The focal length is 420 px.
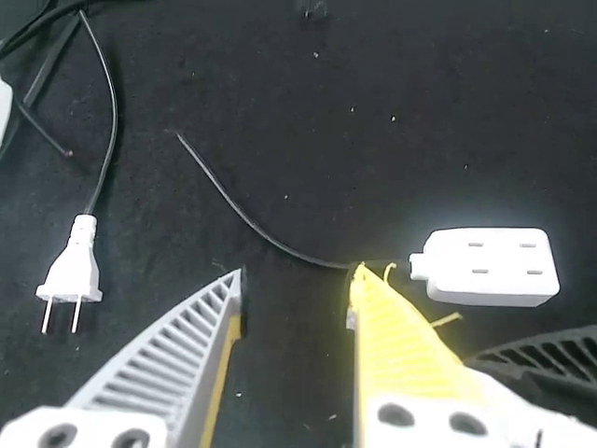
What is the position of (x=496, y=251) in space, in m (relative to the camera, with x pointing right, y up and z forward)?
(0.089, -0.014, 0.181)

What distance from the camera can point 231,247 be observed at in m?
0.202

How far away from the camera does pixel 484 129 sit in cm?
23.4

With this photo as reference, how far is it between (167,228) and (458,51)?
0.202m

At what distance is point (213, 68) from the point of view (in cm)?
25.6

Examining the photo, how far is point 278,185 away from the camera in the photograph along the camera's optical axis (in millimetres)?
218

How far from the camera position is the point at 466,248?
0.182m

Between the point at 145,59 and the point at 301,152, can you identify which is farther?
the point at 145,59

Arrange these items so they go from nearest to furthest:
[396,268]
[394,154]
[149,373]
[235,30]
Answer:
[149,373], [396,268], [394,154], [235,30]

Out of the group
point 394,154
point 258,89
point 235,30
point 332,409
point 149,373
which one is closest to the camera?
point 149,373

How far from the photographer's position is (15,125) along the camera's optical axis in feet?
0.766

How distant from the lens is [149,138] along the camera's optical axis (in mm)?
232

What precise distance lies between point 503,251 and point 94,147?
0.680 ft

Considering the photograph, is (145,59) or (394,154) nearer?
(394,154)

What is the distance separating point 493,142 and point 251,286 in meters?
0.151

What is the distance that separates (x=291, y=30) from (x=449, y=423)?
0.253 metres

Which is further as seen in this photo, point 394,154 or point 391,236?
point 394,154

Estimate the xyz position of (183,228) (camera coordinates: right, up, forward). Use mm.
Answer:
(-51, -5, 207)

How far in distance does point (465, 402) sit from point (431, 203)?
15.0cm

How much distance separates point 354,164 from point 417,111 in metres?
0.052

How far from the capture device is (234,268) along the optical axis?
197 mm

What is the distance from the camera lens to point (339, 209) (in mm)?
211

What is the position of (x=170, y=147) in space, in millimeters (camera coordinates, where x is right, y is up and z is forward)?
(-63, 38, 229)
